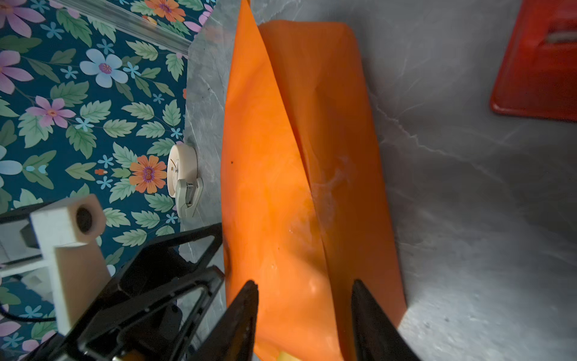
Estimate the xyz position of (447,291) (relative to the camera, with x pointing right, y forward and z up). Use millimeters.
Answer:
(95, 129, -69)

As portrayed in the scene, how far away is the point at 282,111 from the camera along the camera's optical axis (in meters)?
0.11

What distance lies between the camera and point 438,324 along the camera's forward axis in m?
0.13

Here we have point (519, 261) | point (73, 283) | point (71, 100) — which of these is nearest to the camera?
point (519, 261)

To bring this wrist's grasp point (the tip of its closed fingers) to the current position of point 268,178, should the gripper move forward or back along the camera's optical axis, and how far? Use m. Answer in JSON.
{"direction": "forward", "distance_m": 0.026}

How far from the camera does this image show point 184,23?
0.57m

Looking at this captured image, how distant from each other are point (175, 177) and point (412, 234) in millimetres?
561

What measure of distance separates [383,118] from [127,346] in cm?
23.7

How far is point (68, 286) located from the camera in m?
0.14

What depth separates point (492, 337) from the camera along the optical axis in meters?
0.11

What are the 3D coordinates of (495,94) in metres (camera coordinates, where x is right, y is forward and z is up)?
(0.111, 0.113, 0.042)

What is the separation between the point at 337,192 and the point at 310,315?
6.1cm

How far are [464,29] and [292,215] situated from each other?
15.5 centimetres

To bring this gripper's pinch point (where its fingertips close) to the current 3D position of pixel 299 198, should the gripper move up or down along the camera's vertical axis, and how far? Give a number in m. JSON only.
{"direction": "up", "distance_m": 0.039}

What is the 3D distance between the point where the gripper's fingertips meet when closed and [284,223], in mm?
33

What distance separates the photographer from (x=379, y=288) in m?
0.12

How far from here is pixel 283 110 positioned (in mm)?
113

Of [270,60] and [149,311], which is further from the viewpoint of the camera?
[149,311]

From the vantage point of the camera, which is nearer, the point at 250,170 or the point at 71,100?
the point at 250,170

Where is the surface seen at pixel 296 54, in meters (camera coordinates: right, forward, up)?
(-0.001, 0.121, 0.068)

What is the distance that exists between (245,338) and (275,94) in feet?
0.37

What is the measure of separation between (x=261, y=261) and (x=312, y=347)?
0.168 feet

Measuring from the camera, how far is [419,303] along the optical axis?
0.14 m

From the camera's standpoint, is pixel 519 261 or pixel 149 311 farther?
pixel 149 311

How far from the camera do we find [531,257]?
104 mm

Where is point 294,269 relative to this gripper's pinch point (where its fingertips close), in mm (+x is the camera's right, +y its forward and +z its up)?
(-2, 15, 3)

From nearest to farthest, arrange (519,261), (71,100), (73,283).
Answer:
(519,261) < (73,283) < (71,100)
